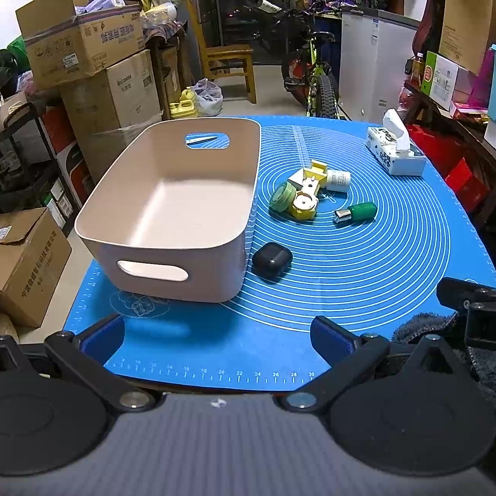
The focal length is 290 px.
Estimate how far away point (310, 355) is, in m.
0.29
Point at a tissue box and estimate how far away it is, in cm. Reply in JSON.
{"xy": [391, 152], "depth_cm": 47.7}
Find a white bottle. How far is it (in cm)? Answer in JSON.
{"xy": [337, 180], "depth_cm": 44.6}
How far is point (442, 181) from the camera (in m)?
0.48
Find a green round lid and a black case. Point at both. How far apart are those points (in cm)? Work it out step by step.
Green round lid: at (283, 195), depth: about 41.1 cm
Black case: at (272, 258), depth: about 35.7 cm
Difference across the image: about 9.6 cm
Depth difference = 41.1 - 35.7 = 5.4 cm
Total distance = sqrt(difference across the image^2 + depth difference^2) = sqrt(9.6^2 + 5.4^2) = 11.0 cm
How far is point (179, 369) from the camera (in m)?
0.29
